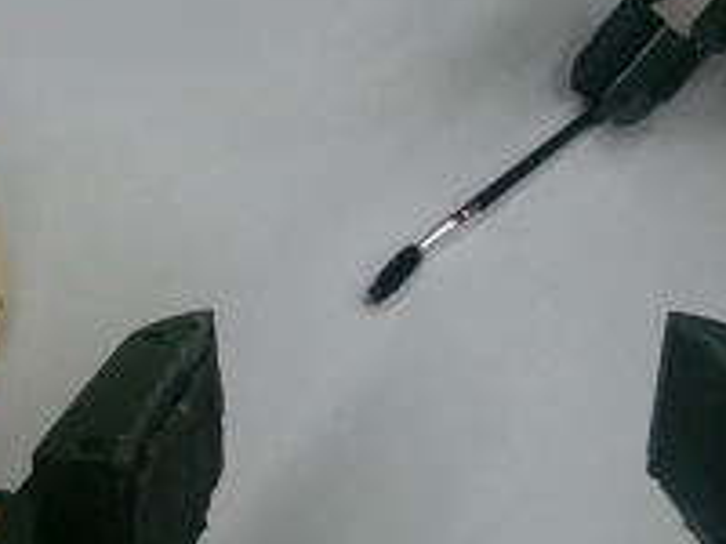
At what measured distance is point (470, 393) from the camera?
0.236m

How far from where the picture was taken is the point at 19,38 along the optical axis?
0.297 meters

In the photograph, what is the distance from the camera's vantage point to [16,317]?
226mm

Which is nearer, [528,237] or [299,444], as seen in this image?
[299,444]

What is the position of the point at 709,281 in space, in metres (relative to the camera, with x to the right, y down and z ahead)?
(0.124, 0.003, 0.281)

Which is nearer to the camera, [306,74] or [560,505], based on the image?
[560,505]

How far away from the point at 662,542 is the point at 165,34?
0.252 metres

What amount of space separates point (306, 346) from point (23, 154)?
117 mm

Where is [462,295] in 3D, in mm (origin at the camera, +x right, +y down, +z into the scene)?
(33, 8, 258)

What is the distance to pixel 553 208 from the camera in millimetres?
290

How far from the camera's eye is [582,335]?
0.841 ft

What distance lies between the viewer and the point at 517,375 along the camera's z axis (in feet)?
0.795

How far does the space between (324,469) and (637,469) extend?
93 millimetres

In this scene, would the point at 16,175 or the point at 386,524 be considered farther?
the point at 16,175

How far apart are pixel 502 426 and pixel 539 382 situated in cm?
2.1

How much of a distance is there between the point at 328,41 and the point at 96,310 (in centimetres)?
15.4

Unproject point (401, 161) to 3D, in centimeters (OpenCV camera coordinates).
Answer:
(1.4, -4.0, 29.1)

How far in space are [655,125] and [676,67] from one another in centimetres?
3.5

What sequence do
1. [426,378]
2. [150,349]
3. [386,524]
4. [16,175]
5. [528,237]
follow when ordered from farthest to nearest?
[528,237]
[16,175]
[426,378]
[386,524]
[150,349]

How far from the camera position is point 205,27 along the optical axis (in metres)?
0.319

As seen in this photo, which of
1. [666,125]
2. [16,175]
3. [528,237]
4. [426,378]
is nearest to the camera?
[426,378]

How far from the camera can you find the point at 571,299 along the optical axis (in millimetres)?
265

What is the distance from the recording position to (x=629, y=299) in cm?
26.9
